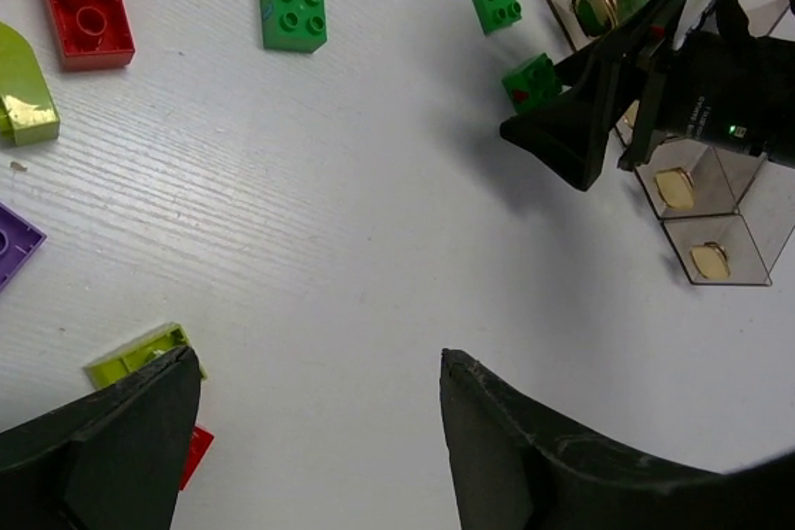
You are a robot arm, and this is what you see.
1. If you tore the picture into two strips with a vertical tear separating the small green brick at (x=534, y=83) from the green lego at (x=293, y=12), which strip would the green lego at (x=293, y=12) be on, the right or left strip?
left
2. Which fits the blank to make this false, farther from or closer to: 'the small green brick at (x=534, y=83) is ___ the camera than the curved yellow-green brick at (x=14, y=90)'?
closer to
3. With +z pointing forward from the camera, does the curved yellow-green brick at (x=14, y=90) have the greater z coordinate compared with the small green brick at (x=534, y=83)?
no
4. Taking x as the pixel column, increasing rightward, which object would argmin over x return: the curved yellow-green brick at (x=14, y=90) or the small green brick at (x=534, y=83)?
the curved yellow-green brick
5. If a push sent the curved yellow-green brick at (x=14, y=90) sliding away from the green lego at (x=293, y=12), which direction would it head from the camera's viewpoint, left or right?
left
